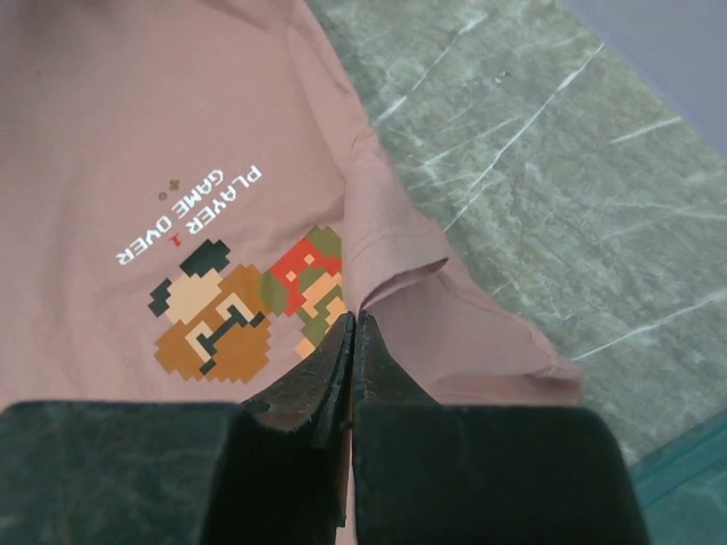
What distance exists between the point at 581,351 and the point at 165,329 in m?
0.34

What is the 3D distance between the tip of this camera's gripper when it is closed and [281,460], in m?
0.10

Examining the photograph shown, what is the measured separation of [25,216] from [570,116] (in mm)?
488

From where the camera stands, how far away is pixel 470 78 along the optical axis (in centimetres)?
39.2

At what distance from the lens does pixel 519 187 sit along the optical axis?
372 mm

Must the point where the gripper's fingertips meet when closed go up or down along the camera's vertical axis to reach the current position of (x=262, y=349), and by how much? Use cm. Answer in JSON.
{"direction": "down", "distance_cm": 4.5}

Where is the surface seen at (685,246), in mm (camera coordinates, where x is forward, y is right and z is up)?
(355, 251, 19)

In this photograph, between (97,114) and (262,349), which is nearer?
(262,349)

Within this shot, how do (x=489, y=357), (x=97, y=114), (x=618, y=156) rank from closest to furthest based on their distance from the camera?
(x=489, y=357), (x=618, y=156), (x=97, y=114)

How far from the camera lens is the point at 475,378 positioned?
1.048ft

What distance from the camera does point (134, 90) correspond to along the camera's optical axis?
0.41m

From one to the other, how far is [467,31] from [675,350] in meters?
0.32

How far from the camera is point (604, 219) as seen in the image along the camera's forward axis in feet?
1.19

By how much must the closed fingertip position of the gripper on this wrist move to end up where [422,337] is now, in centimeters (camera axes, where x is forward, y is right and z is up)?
(16.1, 4.0, -2.8)

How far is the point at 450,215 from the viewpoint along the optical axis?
372 mm

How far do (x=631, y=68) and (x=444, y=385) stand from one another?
318 millimetres

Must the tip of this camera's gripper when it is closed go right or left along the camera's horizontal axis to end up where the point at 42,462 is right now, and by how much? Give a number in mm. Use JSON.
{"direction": "left", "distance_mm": 18}

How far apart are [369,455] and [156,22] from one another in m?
0.51

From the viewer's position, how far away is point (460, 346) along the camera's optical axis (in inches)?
12.61

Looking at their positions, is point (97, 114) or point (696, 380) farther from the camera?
point (97, 114)

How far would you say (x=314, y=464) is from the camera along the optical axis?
0.162 ft

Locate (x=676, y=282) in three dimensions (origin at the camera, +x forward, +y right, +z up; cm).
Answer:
(35.1, 24.1, -0.9)

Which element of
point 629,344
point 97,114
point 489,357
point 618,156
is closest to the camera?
point 489,357

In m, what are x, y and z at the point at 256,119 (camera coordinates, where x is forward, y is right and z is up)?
(0.399, -0.104, 0.135)

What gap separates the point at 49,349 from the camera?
1.222 feet

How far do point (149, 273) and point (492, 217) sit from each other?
29.2cm

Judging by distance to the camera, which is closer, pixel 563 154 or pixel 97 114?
pixel 563 154
